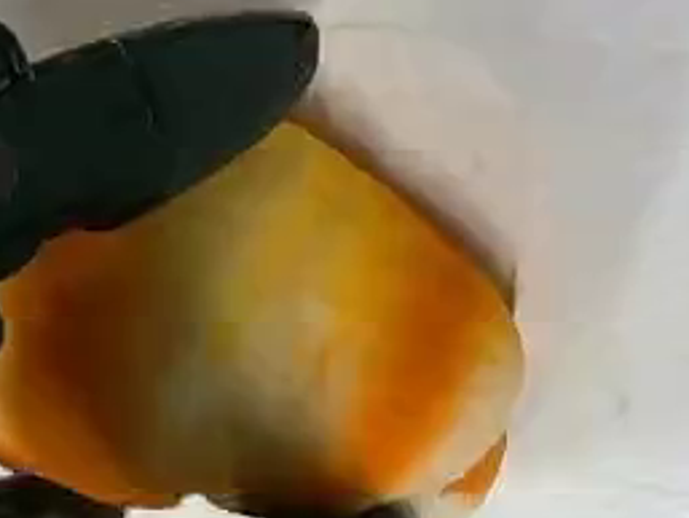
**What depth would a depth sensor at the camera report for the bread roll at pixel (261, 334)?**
5.3 in

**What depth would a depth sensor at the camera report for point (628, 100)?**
5.5 in

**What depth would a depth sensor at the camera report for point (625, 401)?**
7.4 in

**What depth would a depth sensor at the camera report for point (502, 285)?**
6.8 in

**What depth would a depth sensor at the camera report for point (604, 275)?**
6.5 in

